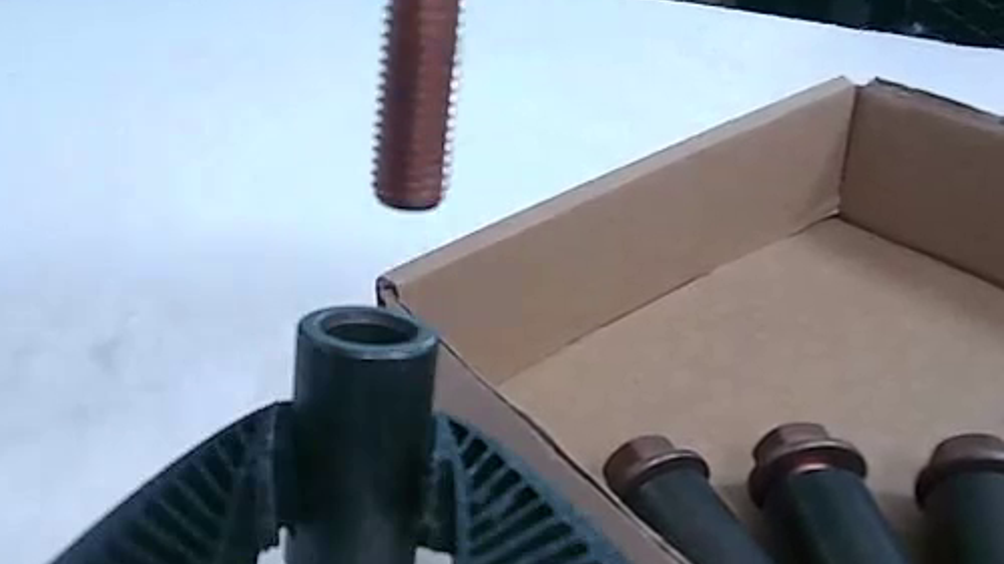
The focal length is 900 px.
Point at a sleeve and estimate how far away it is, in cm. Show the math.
Pixel: (366, 446)
Edges: (296, 448), (430, 458)
Span in the image = √((430 − 296)² + (458 − 448)²) = 134 px
Actual span ≈ 1.8 cm
Distance from the camera = focal length × actual span / span in the image = 900 × 1.8 / 134 = 12.1 cm
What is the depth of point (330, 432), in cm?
11.6
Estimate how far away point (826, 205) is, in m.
0.27
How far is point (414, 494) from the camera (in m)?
0.12
